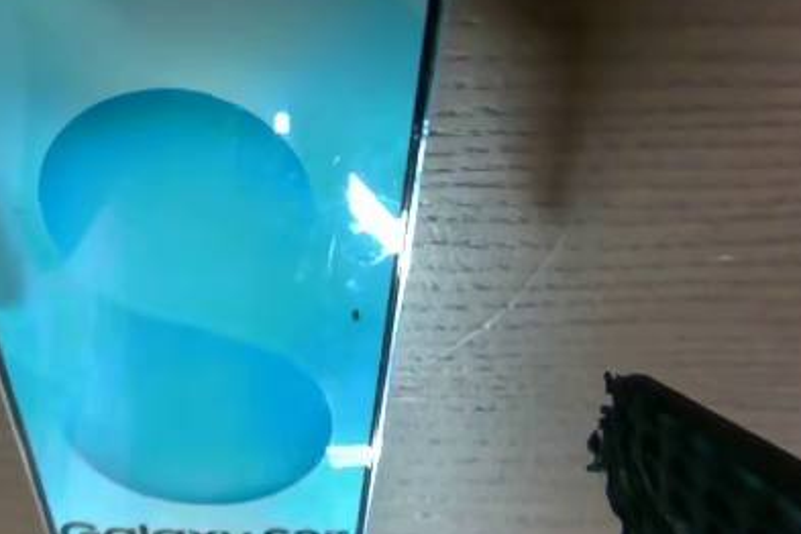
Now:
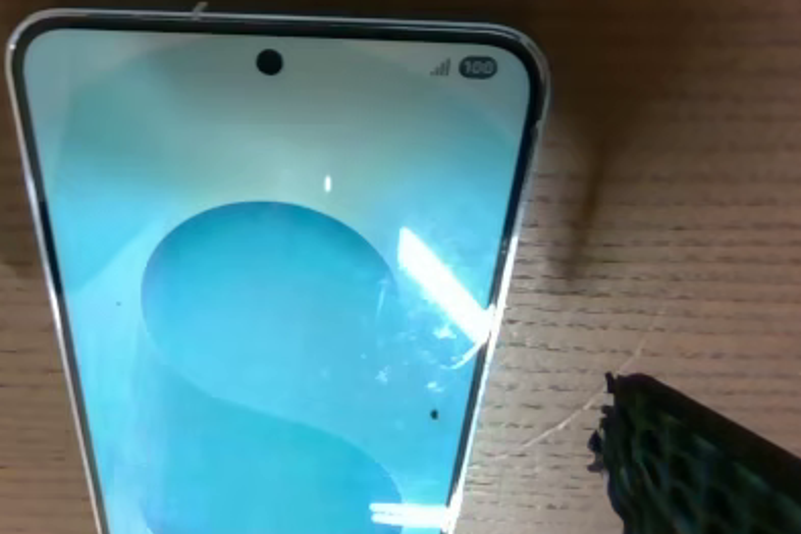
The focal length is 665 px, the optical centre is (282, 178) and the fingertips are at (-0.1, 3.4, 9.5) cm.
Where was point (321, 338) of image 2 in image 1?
[235, 240]
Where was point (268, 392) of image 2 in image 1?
[185, 302]
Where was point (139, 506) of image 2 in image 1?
[63, 432]
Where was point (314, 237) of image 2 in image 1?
[217, 127]
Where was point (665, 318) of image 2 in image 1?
[585, 210]
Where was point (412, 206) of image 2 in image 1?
[317, 91]
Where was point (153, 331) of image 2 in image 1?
[58, 240]
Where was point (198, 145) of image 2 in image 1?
[85, 27]
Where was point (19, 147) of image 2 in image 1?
out of view
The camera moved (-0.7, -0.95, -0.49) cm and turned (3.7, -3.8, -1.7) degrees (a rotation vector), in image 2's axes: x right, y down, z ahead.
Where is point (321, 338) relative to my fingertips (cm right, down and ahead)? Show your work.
In image 1: (235, 240)
Lens distortion: small
Corrected for the turn = (235, 240) rotated by (-3.7, 3.8, 1.7) degrees = (277, 283)
Shift in y = 283 - 338 = -55 px
Pixels from centre = 283 - 178 = 105 px
Depth = (focal length * move down - pixels from centre * move ahead) / shift = (665 * (-0.95) - 105 * (-0.49)) / (-55) = (-631.75 - (-51.45)) / (-55) = -580.3 / (-55) = 10.6 cm
Right of the camera = (x - centre x) * depth / focal length = (321 - 282) * 10.6 / 665 = 0.6 cm
Down from the camera = (y - centre y) * depth / focal length = (338 - 178) * 10.6 / 665 = 2.6 cm
Offset = (right, down, depth) - fingertips = (0.6, 2.6, 10.6) - (-0.1, 3.4, 9.5) = (0.7, -0.8, 1.1) cm
Would closing now pinch that exact spot? maybe
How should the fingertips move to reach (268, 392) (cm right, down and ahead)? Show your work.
In image 1: (185, 302)
Lens distortion: small
Corrected for the turn = (185, 302) rotated by (-3.7, 3.8, 1.7) degrees = (224, 344)
Shift in y = 344 - 392 = -48 px
Pixels from centre = 344 - 178 = 166 px
Depth = (focal length * move down - pixels from centre * move ahead) / shift = (665 * (-0.95) - 166 * (-0.49)) / (-48) = (-631.75 - (-81.34)) / (-48) = -550.41 / (-48) = 11.5 cm
Right of the camera = (x - centre x) * depth / focal length = (268 - 282) * 11.5 / 665 = -0.2 cm
Down from the camera = (y - centre y) * depth / focal length = (392 - 178) * 11.5 / 665 = 3.7 cm
Offset = (right, down, depth) - fingertips = (-0.2, 3.7, 11.5) - (-0.1, 3.4, 9.5) = (-0.1, 0.3, 2.0) cm
Would closing now pinch that exact spot? no
